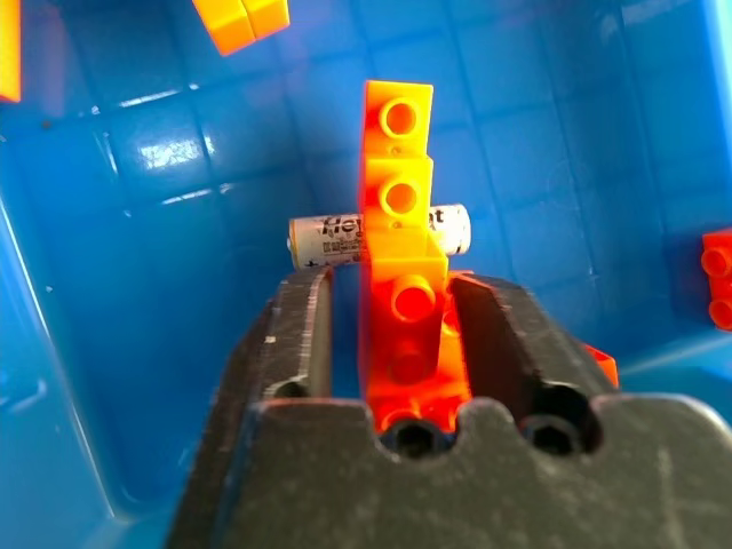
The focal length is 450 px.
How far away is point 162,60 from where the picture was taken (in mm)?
119

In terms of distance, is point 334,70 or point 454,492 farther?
point 334,70

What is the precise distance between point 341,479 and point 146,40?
0.122 meters

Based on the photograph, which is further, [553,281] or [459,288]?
[553,281]

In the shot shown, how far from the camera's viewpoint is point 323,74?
0.124m

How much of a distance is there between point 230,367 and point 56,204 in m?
0.082

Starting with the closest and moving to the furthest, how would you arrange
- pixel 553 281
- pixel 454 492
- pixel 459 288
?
pixel 454 492 < pixel 459 288 < pixel 553 281

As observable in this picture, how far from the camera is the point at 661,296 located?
0.452 feet

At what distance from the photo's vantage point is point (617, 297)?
13.7 cm

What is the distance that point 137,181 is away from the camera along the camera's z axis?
12.1 cm

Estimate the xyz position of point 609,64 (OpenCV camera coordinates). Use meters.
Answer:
(0.073, -0.061, 0.131)

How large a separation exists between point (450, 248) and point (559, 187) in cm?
4.2

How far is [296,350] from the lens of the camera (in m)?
0.070

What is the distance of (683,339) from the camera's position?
0.458 ft

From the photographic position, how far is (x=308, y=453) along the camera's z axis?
0.170 ft

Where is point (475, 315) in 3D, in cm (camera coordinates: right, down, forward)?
(2.5, 0.9, 9.9)

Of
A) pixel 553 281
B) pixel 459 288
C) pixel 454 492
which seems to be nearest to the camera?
pixel 454 492

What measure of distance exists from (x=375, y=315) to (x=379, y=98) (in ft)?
0.159

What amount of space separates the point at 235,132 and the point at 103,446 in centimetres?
9.3

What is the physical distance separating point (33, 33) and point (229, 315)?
0.088 m

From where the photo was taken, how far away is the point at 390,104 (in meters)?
0.099

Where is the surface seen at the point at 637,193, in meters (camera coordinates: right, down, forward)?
(0.084, -0.024, 0.135)
